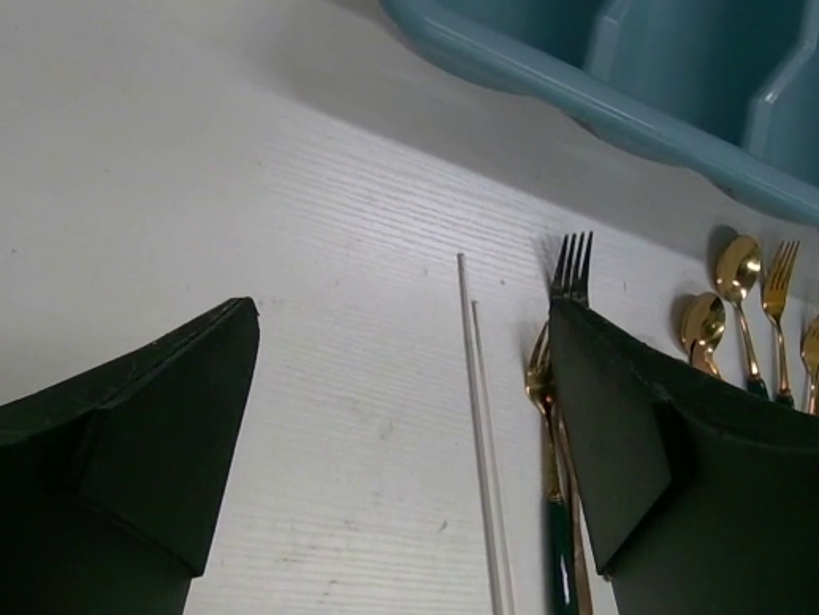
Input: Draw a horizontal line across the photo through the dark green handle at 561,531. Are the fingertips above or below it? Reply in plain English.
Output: The fingertips appear above the dark green handle at 561,531 in the photo.
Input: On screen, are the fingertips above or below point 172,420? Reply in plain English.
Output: The fingertips appear above point 172,420 in the picture.
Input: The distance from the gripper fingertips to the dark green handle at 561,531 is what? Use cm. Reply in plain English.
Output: The distance from the fingertips to the dark green handle at 561,531 is 28.1 centimetres.
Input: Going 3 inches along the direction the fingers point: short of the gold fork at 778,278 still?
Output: Yes.
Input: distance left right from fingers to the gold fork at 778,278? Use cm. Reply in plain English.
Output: Seen from the wrist camera, the gold fork at 778,278 is offset from the fingertips by 26.5 centimetres right.
